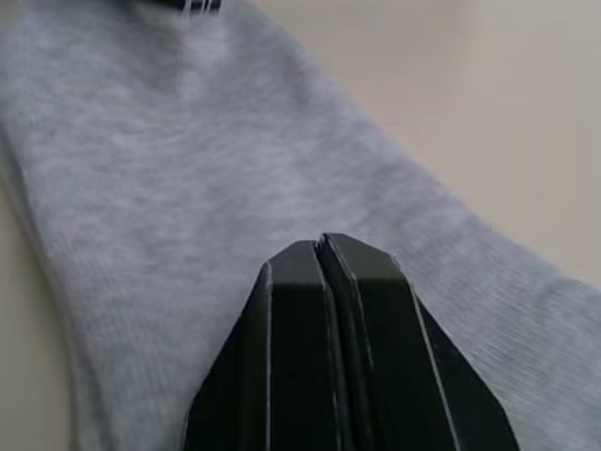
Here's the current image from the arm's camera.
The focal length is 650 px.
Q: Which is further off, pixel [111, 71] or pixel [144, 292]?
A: pixel [111, 71]
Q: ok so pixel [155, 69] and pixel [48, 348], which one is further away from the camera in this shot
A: pixel [155, 69]
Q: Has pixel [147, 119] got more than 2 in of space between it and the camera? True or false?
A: true
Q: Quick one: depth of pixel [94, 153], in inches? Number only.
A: 5
